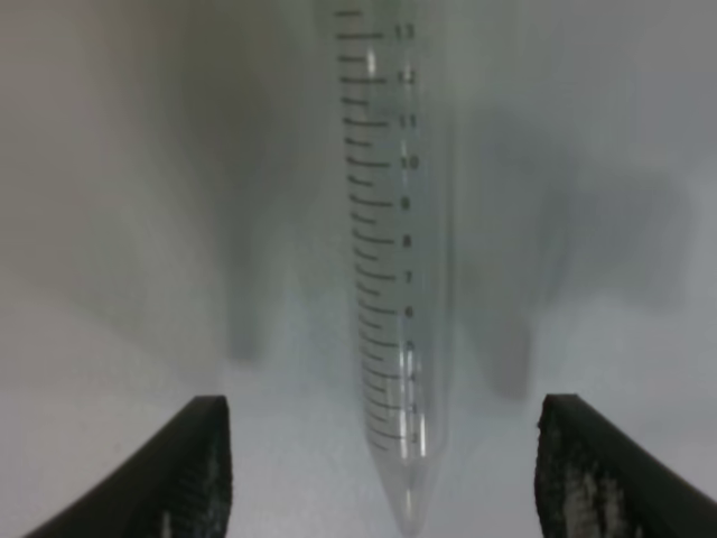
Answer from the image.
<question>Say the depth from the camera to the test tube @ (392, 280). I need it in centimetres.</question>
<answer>13.0 centimetres</answer>
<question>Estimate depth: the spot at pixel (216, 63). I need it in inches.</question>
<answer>4.6 inches</answer>
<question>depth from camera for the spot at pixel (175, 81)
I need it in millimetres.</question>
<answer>117 millimetres</answer>
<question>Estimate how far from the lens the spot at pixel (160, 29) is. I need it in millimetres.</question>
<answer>114 millimetres</answer>
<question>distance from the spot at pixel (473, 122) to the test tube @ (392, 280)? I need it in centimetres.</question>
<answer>3.3 centimetres</answer>
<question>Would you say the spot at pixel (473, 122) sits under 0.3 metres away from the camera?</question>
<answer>Yes</answer>
